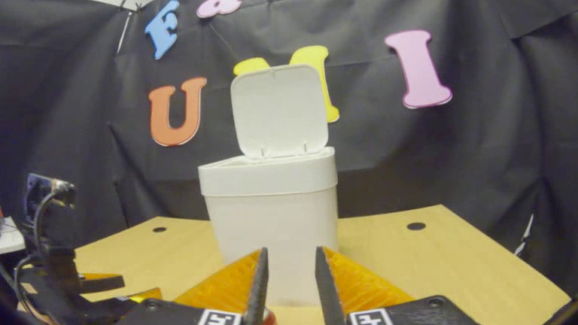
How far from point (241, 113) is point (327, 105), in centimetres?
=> ~35.7 centimetres.
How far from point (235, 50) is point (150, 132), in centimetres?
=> ~54.6 centimetres.
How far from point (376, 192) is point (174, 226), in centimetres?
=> ~74.8 centimetres.
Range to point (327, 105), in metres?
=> ~0.755 metres.
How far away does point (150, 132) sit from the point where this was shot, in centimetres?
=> ~93.5 centimetres.
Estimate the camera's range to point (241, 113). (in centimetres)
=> ~49.5 centimetres.
